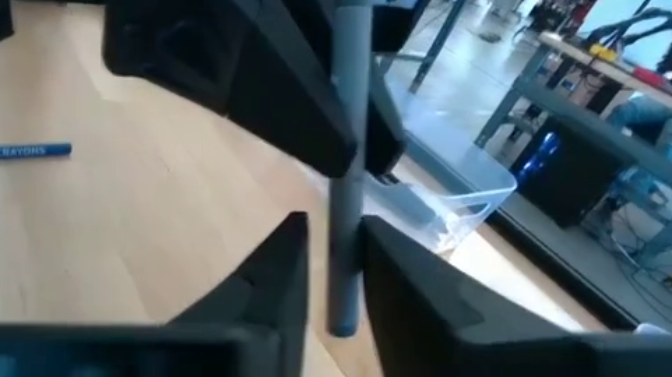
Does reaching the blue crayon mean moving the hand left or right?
left
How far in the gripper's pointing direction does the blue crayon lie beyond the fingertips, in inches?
8.3 inches
